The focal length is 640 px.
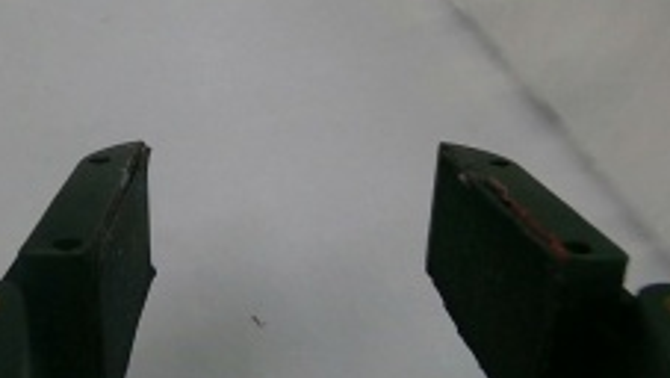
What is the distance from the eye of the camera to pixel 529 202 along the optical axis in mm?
88

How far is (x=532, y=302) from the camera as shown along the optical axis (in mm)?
80

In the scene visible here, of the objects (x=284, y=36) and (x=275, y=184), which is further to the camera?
(x=284, y=36)

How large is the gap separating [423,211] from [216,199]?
0.058 meters

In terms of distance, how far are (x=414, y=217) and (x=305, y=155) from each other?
36mm

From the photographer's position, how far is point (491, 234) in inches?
3.53

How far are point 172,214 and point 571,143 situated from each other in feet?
0.409

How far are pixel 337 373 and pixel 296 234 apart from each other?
0.126ft

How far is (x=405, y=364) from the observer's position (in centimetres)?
16.2

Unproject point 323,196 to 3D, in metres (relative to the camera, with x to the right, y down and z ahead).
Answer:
(-0.004, 0.002, 0.185)

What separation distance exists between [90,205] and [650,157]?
0.507ft

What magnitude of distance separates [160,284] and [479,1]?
0.465ft

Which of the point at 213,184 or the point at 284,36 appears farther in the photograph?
the point at 284,36

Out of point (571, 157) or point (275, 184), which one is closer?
point (275, 184)

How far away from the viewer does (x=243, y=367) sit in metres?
0.154

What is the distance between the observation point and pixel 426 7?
23.8cm

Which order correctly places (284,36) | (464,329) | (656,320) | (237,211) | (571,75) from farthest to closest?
1. (284,36)
2. (571,75)
3. (237,211)
4. (464,329)
5. (656,320)

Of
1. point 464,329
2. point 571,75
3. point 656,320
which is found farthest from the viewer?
point 571,75

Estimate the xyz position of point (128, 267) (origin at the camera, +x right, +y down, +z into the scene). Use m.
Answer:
(-0.029, 0.011, 0.086)

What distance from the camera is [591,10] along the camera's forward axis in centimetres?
18.3

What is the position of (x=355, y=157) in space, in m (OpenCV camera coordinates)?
(0.005, -0.009, 0.194)

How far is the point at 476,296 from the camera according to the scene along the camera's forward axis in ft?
0.311

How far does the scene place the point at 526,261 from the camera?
81 millimetres
